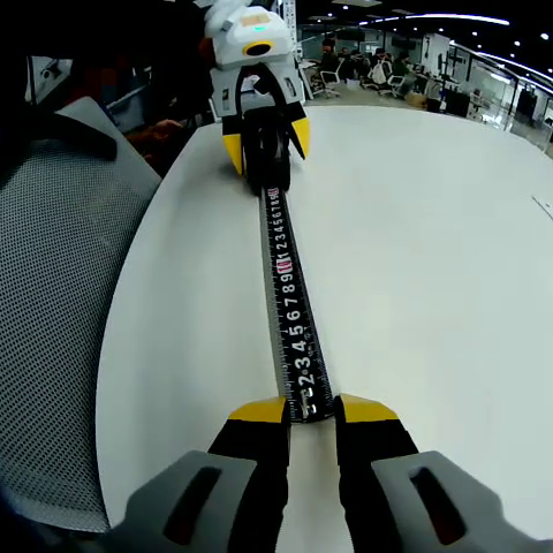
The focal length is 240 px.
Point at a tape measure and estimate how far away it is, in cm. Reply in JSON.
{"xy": [303, 385], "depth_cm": 11.7}
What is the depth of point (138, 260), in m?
0.199
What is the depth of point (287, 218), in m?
0.200
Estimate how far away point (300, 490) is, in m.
0.094
